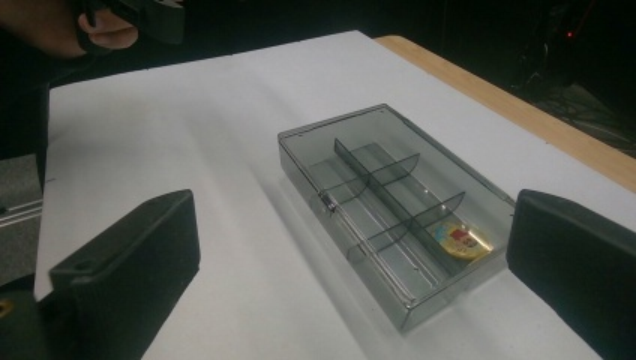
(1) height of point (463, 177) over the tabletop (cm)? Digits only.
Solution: 4
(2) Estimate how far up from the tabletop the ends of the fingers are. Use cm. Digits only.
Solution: 14
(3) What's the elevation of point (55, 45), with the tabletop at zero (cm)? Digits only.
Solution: 12
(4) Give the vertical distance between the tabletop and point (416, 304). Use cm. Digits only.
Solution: 5
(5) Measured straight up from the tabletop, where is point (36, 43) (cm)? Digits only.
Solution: 12
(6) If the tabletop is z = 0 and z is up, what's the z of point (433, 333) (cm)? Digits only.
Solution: 0
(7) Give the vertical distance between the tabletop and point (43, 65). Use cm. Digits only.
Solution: 11
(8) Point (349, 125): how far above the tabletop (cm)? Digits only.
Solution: 4
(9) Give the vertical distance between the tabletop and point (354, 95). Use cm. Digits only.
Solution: 0
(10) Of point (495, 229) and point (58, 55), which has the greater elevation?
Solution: point (58, 55)
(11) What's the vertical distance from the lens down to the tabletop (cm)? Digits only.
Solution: 22
